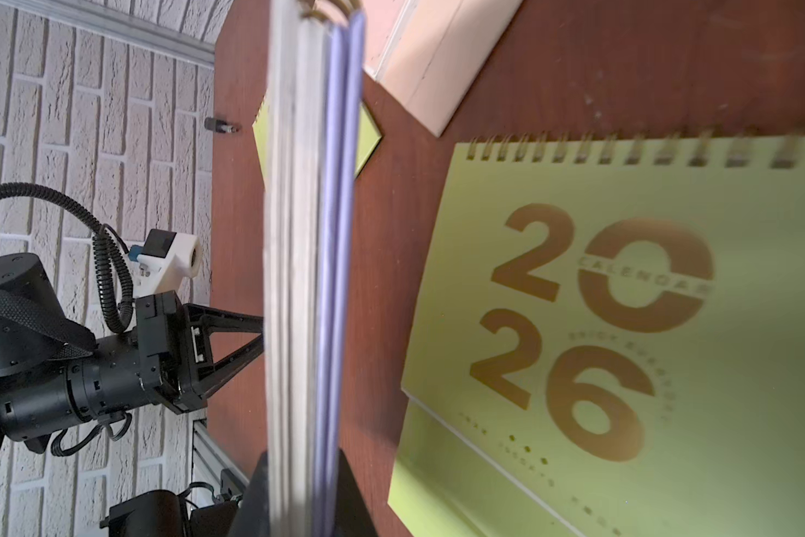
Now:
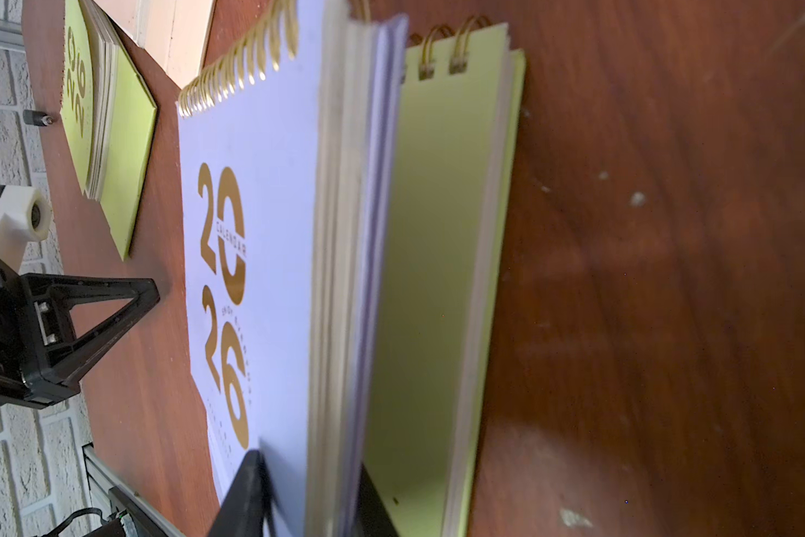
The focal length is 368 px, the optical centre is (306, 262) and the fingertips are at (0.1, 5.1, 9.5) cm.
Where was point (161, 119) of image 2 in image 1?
[382, 147]
